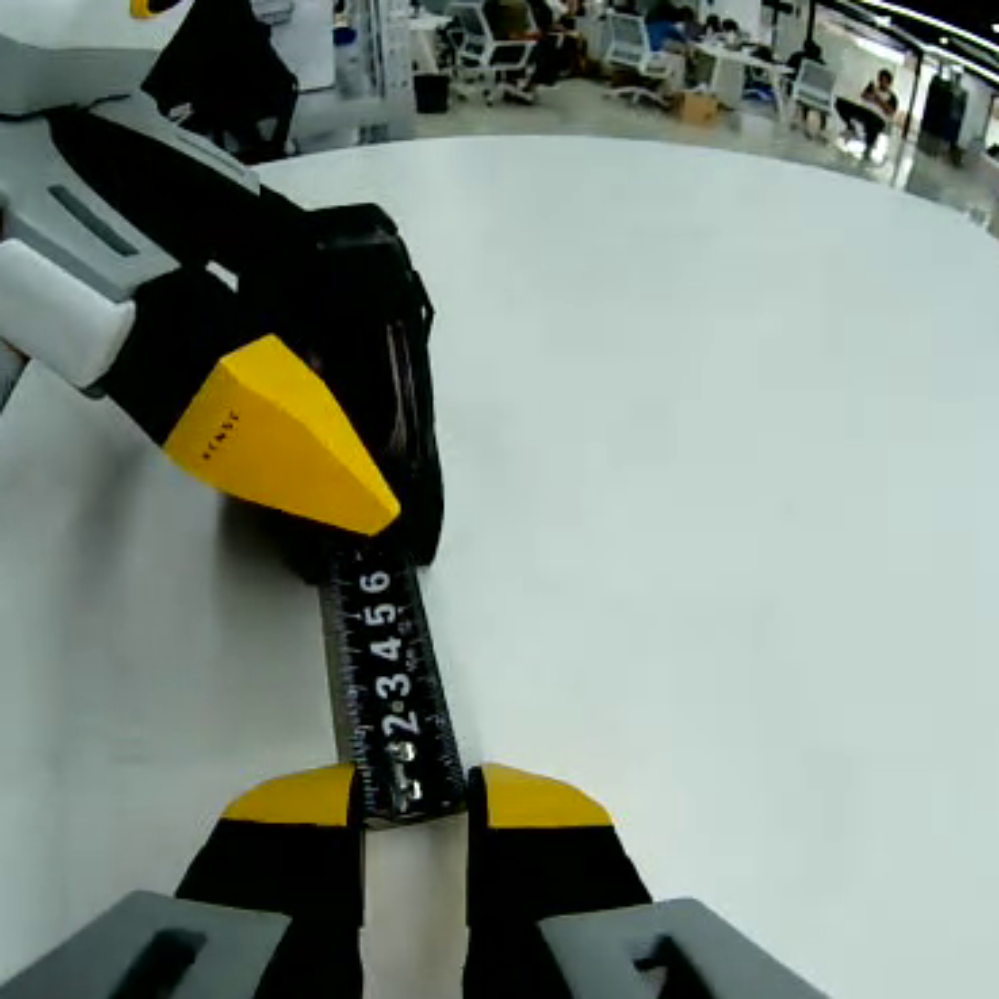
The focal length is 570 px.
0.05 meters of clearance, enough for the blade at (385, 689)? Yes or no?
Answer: yes
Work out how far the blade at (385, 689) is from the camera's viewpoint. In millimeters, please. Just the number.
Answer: 121
